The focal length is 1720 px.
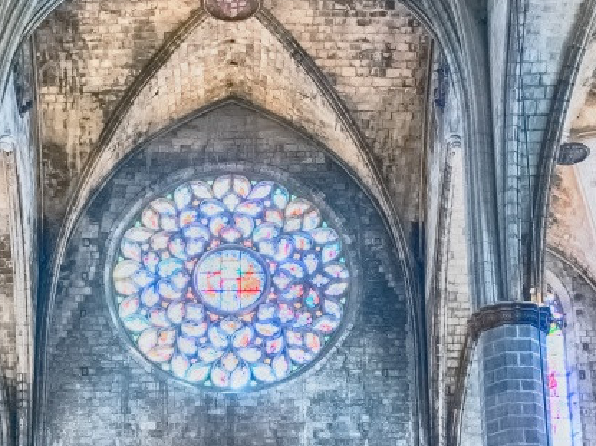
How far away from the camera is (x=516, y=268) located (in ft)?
70.9

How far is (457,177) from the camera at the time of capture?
27309 mm

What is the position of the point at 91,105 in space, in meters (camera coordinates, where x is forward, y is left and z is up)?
(29.20, 3.53, 2.01)

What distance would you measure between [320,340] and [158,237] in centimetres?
345

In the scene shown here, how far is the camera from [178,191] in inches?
1206

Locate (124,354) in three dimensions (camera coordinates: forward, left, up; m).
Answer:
(29.09, 2.95, -2.24)

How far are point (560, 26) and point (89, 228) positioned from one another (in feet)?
35.6

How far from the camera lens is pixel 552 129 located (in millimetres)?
22207

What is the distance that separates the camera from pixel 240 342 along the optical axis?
97.0 ft

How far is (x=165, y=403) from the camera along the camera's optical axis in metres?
28.7

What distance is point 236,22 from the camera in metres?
28.4

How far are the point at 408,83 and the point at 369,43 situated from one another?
1072mm

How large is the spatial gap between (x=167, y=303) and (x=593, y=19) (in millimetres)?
10647

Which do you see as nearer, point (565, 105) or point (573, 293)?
point (565, 105)

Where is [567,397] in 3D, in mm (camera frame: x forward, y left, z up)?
(29239, -4546, -2949)

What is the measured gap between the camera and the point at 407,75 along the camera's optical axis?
29.0 m

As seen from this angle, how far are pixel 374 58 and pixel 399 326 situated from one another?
459 cm

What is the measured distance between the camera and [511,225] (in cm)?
2182

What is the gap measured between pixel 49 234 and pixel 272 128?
14.9ft

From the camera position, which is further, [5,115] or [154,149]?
[154,149]
